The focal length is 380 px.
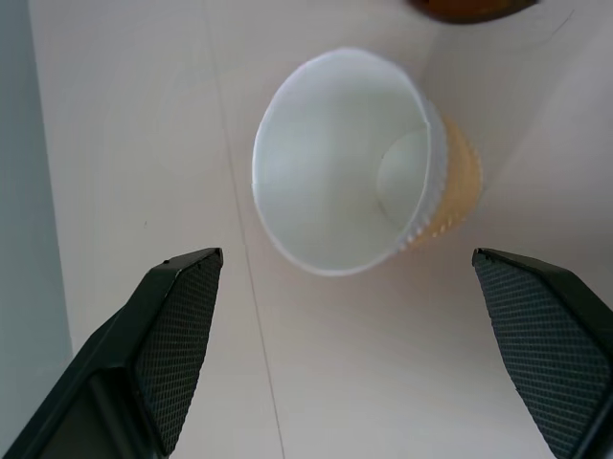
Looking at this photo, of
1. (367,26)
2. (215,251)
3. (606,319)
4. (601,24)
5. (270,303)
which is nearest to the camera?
(606,319)

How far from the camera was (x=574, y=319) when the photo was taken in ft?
0.22

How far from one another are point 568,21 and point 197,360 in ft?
0.62

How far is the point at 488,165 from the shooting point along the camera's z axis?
17.8 centimetres

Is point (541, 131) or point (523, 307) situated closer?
point (523, 307)

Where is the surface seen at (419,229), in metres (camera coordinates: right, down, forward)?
(0.033, -0.001, 0.110)

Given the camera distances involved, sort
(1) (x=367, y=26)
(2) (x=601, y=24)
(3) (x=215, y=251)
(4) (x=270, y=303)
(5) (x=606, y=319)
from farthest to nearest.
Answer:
(4) (x=270, y=303) → (1) (x=367, y=26) → (2) (x=601, y=24) → (3) (x=215, y=251) → (5) (x=606, y=319)

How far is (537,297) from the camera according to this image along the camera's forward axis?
7.6 centimetres

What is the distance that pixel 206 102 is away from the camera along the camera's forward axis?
0.31 m

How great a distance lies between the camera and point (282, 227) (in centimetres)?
14.5

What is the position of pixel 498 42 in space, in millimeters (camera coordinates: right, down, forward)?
(89, -87, 171)

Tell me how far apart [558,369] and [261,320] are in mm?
239

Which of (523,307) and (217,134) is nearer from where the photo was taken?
(523,307)

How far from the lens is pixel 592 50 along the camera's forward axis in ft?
0.49

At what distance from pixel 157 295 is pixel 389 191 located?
144mm

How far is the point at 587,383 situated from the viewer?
6.3 cm

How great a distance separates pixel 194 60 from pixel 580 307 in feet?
1.06

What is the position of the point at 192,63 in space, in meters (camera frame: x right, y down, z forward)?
(-0.094, -0.142, 0.315)

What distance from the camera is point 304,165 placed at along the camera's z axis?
6.17 inches

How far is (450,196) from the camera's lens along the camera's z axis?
4.71 inches

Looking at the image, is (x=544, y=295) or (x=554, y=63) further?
(x=554, y=63)

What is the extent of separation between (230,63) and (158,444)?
0.907 ft

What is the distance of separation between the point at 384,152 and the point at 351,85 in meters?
0.06
